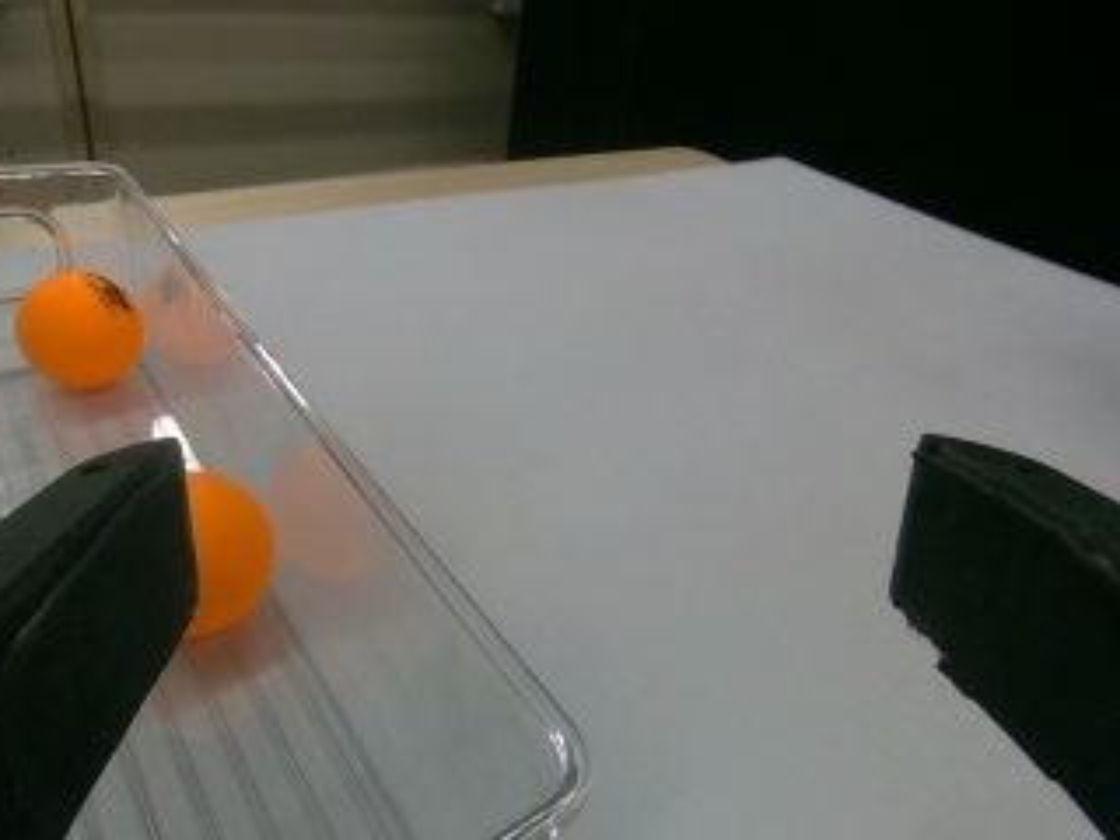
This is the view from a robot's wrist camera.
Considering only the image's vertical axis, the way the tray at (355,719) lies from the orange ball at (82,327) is down.
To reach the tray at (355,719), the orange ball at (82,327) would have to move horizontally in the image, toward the right.
